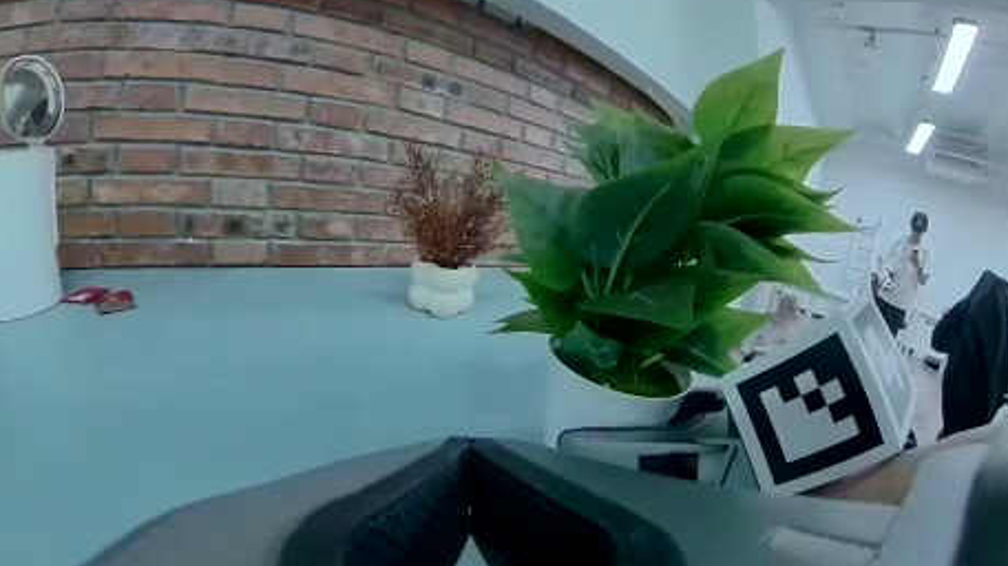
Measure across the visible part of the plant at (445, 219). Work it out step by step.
Physical size: about 13.9 cm
Edge pixels: (438, 267), (453, 173)
Size in the image = sqrt((453 - 438)^2 + (267 - 173)^2) = 95 px
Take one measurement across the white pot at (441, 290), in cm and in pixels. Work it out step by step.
Physical size: about 9.8 cm
Edge pixels: (409, 287), (473, 293)
Size in the image = sqrt((473 - 409)^2 + (293 - 287)^2) = 64 px
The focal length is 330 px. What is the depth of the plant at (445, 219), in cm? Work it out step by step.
Depth = focal length * physical size / size in the image = 330 * 13.9 / 95 = 48.3 cm
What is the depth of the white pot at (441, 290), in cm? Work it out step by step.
Depth = focal length * physical size / size in the image = 330 * 9.8 / 64 = 50.5 cm
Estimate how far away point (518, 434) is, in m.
0.27
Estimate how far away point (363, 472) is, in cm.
8.1
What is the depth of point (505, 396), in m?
0.32
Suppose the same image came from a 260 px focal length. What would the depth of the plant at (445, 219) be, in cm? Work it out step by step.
Depth = focal length * physical size / size in the image = 260 * 13.9 / 95 = 38.0 cm
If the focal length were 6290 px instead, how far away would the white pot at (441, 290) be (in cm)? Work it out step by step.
Depth = focal length * physical size / size in the image = 6290 * 9.8 / 64 = 963.2 cm
